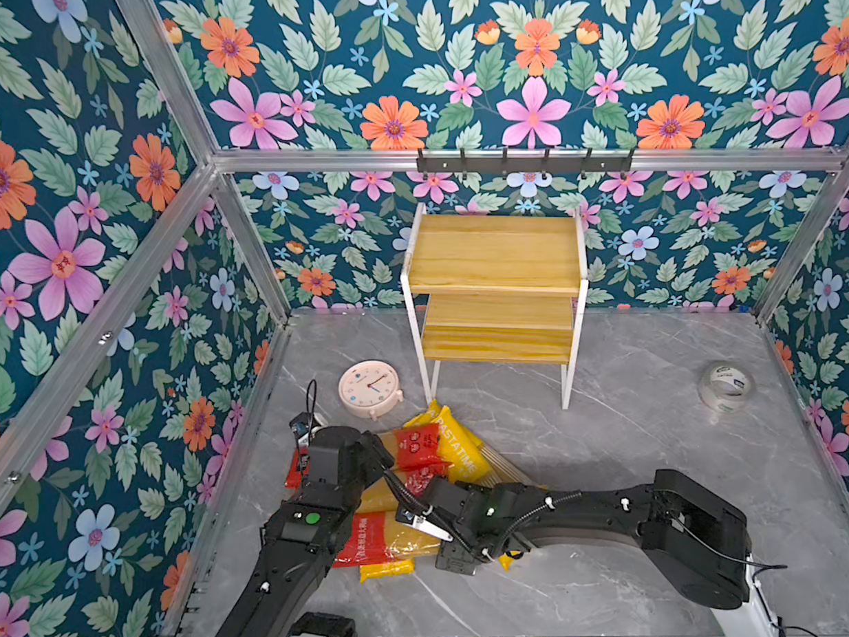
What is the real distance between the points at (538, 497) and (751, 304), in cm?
91.6
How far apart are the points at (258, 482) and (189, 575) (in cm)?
18.9
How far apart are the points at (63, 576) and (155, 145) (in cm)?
66.0
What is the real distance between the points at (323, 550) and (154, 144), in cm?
72.3
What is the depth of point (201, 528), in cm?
95.8
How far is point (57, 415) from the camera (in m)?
0.608
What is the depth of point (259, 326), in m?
1.199
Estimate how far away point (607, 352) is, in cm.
115.0
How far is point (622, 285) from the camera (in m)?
1.214
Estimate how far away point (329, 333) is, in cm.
119.9
